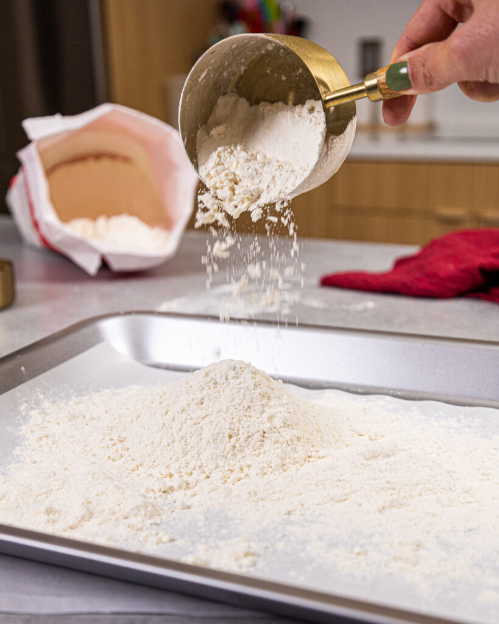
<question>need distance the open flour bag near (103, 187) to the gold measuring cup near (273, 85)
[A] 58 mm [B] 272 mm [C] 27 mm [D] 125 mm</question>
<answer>B</answer>
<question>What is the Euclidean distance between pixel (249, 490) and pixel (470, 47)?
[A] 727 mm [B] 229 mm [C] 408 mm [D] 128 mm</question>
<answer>B</answer>
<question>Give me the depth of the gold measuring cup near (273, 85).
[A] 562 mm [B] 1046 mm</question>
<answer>A</answer>
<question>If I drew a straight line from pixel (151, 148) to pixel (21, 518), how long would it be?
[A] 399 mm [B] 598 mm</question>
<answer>A</answer>
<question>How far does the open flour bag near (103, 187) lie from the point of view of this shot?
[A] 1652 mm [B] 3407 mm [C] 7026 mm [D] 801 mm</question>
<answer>D</answer>
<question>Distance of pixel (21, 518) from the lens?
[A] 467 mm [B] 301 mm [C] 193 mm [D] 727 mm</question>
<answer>A</answer>
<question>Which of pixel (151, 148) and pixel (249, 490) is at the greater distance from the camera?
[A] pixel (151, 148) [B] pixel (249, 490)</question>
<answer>A</answer>
